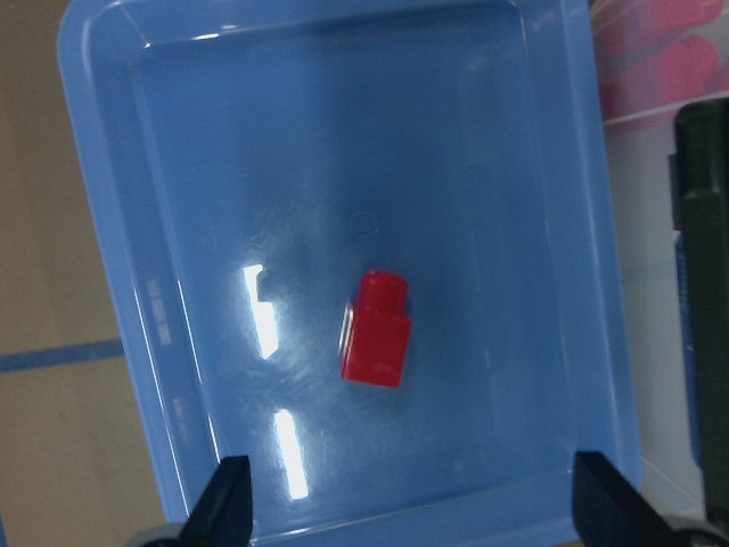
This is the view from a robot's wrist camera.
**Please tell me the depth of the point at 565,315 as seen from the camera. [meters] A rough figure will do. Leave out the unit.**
0.31

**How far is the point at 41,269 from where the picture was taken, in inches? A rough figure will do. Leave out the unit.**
11

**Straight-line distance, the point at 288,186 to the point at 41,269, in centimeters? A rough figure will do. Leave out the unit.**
14

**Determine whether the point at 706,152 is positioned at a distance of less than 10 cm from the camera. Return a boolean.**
false

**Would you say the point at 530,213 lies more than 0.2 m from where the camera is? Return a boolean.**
true

